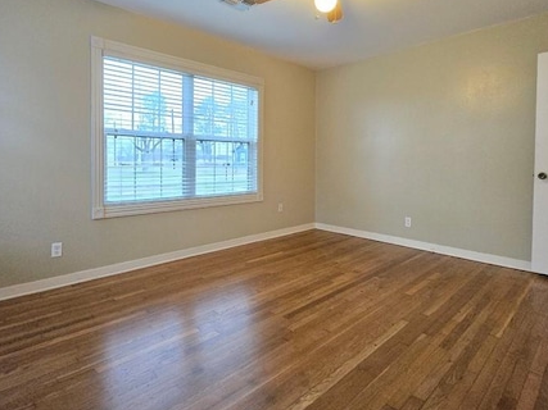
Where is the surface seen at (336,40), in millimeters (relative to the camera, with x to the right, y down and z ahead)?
(755, -1988, 3571)

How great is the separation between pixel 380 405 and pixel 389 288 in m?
1.40

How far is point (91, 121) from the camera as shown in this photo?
2.86 m

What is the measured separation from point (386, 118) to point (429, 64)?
82 cm

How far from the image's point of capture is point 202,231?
3846 millimetres

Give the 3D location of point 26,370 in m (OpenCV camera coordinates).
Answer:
(-1.31, 0.86, 1.80)

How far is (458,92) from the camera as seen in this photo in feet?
11.6

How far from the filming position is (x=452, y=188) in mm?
3749

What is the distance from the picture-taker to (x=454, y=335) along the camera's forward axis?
7.03 ft

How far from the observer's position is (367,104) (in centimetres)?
437

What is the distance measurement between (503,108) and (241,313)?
11.0 feet

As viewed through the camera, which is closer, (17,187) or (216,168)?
(17,187)

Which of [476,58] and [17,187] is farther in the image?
[476,58]

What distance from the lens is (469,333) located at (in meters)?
2.16

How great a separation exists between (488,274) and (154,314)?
3.07 metres

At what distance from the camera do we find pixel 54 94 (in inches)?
104

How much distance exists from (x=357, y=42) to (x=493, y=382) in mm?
3460

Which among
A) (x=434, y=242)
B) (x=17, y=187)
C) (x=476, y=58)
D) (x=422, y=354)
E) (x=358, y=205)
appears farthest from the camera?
(x=358, y=205)

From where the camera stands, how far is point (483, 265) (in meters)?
3.48

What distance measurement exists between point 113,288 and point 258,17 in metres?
2.88

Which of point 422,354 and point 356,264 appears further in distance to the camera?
point 356,264

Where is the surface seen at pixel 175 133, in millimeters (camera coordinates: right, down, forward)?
(-1091, -816, 3456)

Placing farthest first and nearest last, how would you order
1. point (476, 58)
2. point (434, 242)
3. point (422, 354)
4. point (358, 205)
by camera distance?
1. point (358, 205)
2. point (434, 242)
3. point (476, 58)
4. point (422, 354)
